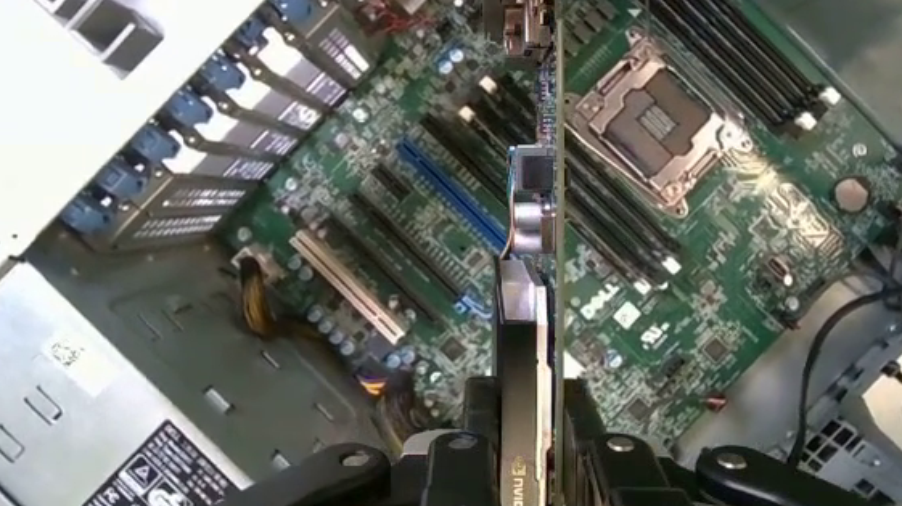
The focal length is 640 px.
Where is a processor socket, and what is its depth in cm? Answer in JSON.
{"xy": [643, 119], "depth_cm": 37.6}
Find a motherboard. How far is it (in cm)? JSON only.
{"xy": [714, 211], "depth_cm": 37.7}
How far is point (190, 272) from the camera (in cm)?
33.0
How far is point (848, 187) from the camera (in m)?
0.374
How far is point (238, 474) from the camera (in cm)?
23.5
